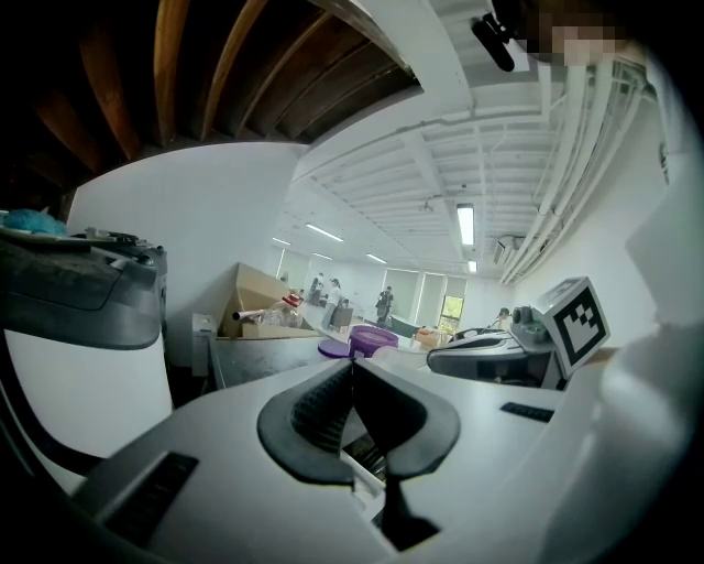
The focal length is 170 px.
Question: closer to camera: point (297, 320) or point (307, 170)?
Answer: It's point (297, 320).

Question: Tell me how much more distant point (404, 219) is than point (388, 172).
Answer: That's about 1.18 m.

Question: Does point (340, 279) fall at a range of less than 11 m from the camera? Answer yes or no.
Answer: Yes

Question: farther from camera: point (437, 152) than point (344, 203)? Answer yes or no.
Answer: No

